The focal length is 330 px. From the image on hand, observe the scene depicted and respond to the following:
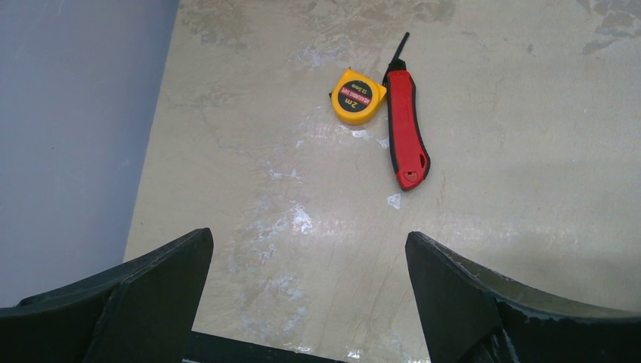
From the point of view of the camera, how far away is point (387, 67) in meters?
0.401

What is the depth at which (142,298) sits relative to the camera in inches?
3.57

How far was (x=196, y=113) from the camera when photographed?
0.442 m

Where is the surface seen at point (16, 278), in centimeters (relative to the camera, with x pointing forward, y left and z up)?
(32.7, 31.2, -9.7)

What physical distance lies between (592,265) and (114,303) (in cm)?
40.4

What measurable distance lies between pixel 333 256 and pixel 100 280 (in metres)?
0.299

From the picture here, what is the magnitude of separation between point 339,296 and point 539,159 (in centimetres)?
26.3

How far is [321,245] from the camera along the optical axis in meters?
0.377

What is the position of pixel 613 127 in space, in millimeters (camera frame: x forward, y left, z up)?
(341, -305, 59)

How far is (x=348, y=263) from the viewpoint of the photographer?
367 millimetres

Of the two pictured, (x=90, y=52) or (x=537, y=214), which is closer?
(x=537, y=214)

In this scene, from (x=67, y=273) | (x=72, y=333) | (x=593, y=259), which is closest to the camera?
(x=72, y=333)

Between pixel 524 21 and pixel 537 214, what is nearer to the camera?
pixel 537 214

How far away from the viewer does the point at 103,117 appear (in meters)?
0.404

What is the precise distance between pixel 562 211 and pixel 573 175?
0.040m

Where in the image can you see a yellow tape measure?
(358,95)

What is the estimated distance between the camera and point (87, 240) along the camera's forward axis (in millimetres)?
398

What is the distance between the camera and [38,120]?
33.3 cm
